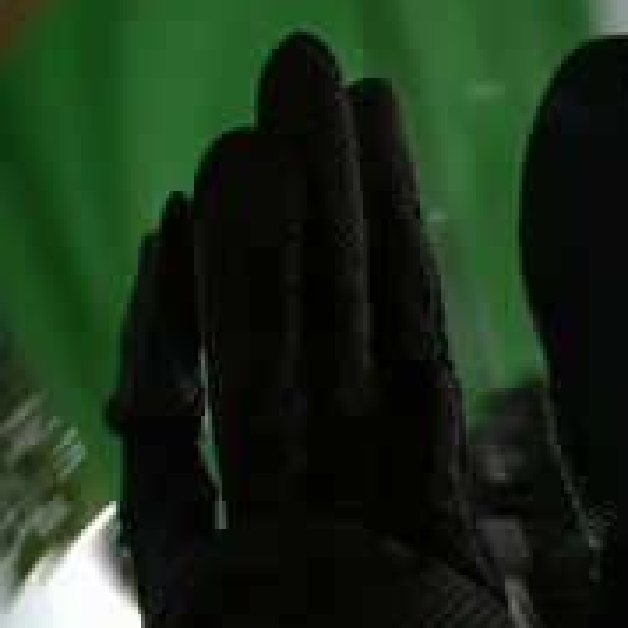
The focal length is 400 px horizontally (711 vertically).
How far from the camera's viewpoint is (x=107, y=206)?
1238 mm

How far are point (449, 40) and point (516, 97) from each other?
0.926 feet

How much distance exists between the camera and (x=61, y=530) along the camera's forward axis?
2.540 meters

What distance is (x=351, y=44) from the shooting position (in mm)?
1276

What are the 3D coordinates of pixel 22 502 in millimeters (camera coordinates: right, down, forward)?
(-1820, 665, 2440)

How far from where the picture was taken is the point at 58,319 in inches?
49.17

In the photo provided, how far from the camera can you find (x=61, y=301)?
4.087ft

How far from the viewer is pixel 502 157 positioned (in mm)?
1426

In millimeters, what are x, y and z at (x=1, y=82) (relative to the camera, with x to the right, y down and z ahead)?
(-903, -375, 1141)

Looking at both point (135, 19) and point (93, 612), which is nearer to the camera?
point (135, 19)

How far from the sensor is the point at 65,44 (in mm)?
1143

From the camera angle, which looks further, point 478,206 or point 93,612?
point 93,612

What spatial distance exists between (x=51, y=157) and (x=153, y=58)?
35.3 centimetres

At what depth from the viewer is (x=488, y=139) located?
1411mm

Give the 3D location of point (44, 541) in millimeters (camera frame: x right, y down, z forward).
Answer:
(-1725, 819, 2492)

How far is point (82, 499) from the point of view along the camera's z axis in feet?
8.523

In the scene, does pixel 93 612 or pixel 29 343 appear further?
pixel 93 612

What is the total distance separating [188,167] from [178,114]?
0.094 metres

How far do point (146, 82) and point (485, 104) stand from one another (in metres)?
1.113

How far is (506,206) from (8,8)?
1478mm

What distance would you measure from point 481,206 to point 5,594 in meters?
2.947
